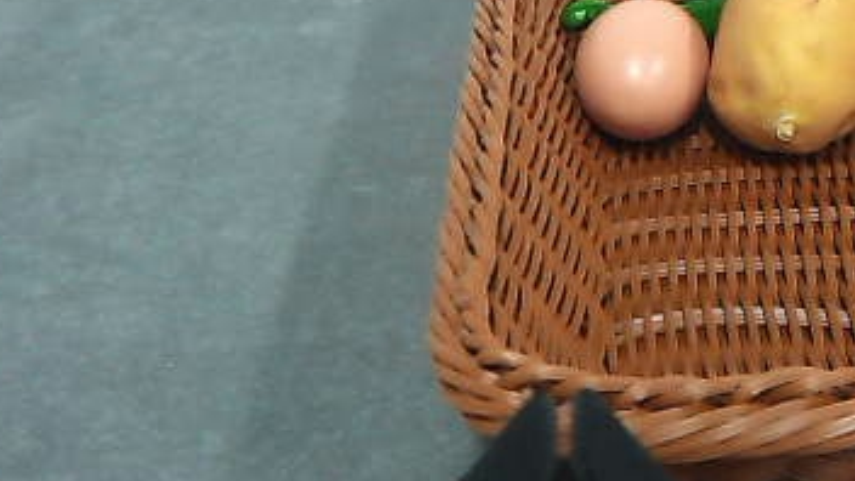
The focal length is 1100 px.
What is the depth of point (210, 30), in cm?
49.2
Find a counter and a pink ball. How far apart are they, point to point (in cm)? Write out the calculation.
Counter: pixel (137, 307), depth ≈ 33.3 cm
Pink ball: pixel (642, 69), depth ≈ 33.7 cm
Gap across the image ≈ 16.9 cm
Depth gap = 33.7 - 33.3 = 0.4 cm
Total distance = √(gap across the image² + depth gap²) = √(16.9² + 0.4²) = 16.9 cm
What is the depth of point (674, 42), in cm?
34.3
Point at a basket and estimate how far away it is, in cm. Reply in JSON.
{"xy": [839, 404], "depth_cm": 19.5}
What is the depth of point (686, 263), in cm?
31.2
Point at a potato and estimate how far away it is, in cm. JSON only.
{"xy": [814, 23], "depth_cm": 31.0}
